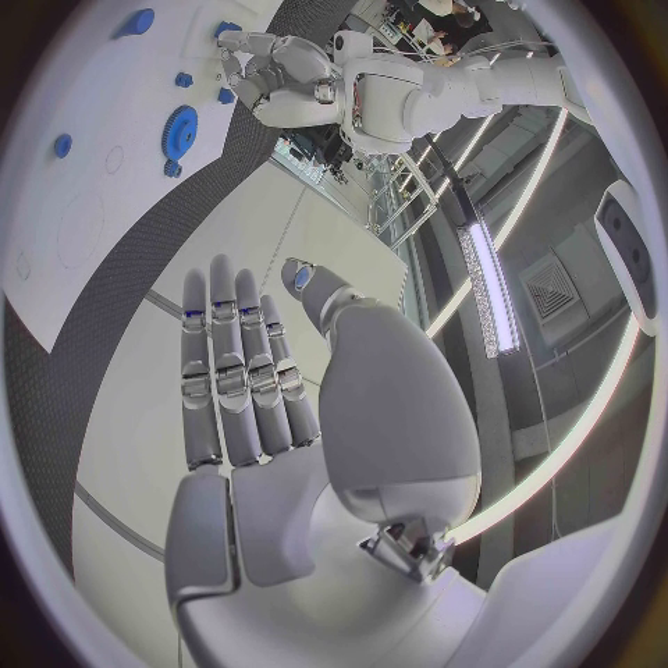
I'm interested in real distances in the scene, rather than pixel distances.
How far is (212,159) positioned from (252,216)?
3.336 feet

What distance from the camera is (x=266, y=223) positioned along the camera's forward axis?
1.194 meters

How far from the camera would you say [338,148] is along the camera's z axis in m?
1.465

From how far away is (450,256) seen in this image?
7.336ft

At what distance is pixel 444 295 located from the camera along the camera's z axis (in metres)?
2.263

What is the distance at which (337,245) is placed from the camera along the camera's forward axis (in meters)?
1.313

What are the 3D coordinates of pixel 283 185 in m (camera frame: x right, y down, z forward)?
(-0.311, -0.847, 1.158)

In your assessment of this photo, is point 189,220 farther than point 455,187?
No

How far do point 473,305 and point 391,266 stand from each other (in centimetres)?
131.9

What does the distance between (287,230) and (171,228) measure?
1.065 m

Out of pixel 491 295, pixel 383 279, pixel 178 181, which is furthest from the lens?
pixel 383 279

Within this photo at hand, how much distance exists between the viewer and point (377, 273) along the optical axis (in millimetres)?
1405

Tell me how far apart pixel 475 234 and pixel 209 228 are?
1.500m

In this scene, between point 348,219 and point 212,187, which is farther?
point 348,219

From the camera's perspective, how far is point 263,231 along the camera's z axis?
120.2cm

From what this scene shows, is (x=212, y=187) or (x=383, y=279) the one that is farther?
(x=383, y=279)

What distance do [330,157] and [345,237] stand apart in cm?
84.7

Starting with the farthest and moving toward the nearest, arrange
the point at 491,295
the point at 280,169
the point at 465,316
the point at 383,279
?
the point at 465,316, the point at 383,279, the point at 280,169, the point at 491,295

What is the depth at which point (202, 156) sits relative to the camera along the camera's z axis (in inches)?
9.12

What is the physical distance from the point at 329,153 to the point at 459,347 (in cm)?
229.2

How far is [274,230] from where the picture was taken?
1217mm

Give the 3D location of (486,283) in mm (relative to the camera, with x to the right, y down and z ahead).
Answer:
(504, -130, 460)

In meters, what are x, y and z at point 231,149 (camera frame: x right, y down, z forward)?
(-0.215, -0.334, 0.313)
